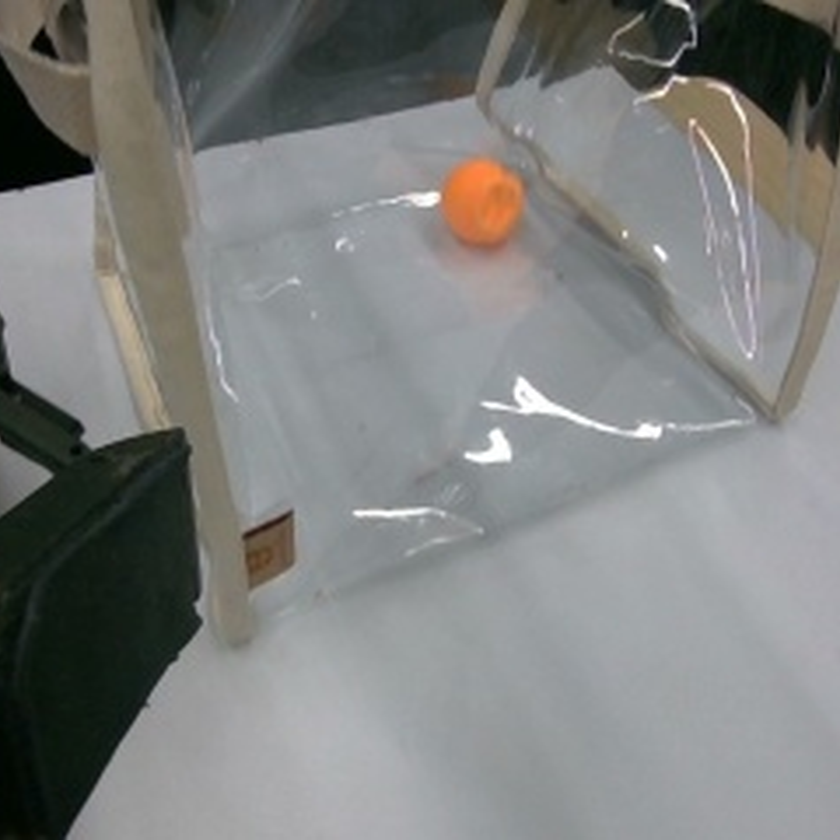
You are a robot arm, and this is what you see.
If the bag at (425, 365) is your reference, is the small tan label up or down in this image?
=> Down
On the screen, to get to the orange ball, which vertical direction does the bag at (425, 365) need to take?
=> Up
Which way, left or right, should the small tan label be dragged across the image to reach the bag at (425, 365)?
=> Right
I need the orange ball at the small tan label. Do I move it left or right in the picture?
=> Left
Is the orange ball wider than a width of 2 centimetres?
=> Yep
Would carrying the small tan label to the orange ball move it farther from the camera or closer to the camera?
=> Farther
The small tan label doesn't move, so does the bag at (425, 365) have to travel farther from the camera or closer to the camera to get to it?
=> Closer
